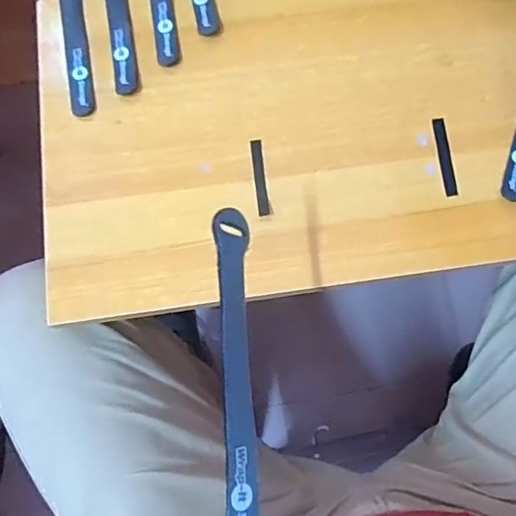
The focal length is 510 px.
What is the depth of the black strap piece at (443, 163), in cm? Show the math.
Edges: (436, 118), (452, 197)
Physical size ~ 6.7 cm
Apparent size = sqrt((452 - 436)**2 + (197 - 118)**2) = 81 px
Distance = focal length * physical size / apparent size = 510 * 6.7 / 81 = 42.2 cm
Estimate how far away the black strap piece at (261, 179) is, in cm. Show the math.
Edges: (254, 139), (265, 217)
Physical size ~ 6.4 cm
Apparent size = sqrt((265 - 254)**2 + (217 - 139)**2) = 79 px
Distance = focal length * physical size / apparent size = 510 * 6.4 / 79 = 41.3 cm
